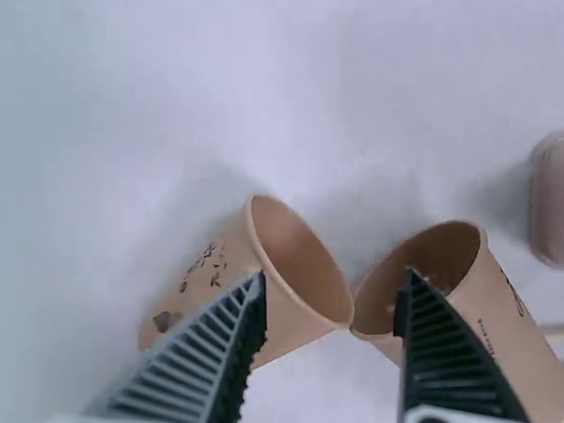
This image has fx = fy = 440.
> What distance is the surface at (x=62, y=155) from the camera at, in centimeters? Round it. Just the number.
25
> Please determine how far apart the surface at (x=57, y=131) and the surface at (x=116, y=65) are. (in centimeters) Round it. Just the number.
5
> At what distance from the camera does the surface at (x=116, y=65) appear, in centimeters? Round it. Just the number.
24
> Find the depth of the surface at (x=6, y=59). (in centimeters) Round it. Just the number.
24
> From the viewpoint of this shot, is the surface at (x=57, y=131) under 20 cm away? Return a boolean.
False
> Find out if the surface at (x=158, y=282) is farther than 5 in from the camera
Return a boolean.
True
